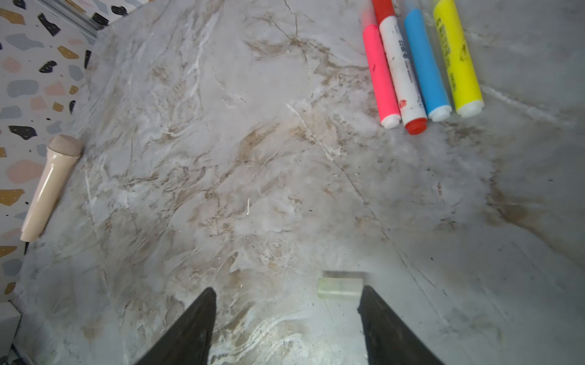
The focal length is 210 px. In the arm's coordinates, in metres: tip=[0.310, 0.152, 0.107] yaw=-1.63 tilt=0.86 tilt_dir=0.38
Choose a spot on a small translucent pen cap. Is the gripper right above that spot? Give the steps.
Small translucent pen cap: at (341, 287)
Spot straight below the gripper: (335, 276)
Offset right in the picture ≈ 0.004 m
Offset up in the picture ≈ -0.008 m
Picture right, in the arm's axes = (cos(yaw), sin(yaw)) = (cos(-1.63), sin(-1.63)) = (-0.059, -0.998)
Picture up, in the arm's axes = (-sin(yaw), cos(yaw)) = (0.998, -0.059)
Move = offset right × picture right + offset up × picture up = 0.004 × (-0.059, -0.998) + (-0.008) × (0.998, -0.059) = (-0.008, -0.004) m
Target = tip + move = (0.310, 0.152) + (-0.008, -0.004) = (0.302, 0.148) m
Distance to move = √((-0.008)² + (-0.004)²) = 0.009 m
Lined up (within 0.02 m)? 0.009 < 0.02, so yes
